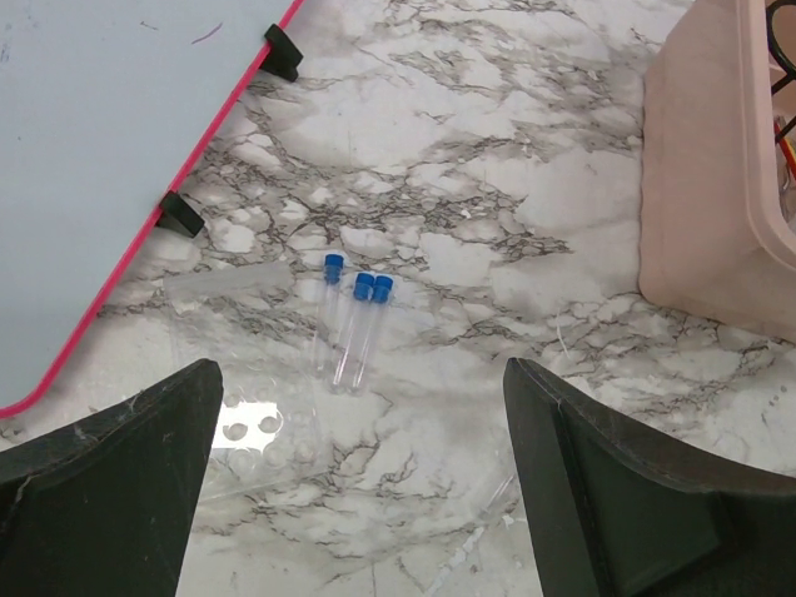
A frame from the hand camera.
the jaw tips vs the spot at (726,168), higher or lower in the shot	Lower.
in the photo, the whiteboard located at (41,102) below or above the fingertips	Above.
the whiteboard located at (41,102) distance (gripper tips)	0.254 meters.
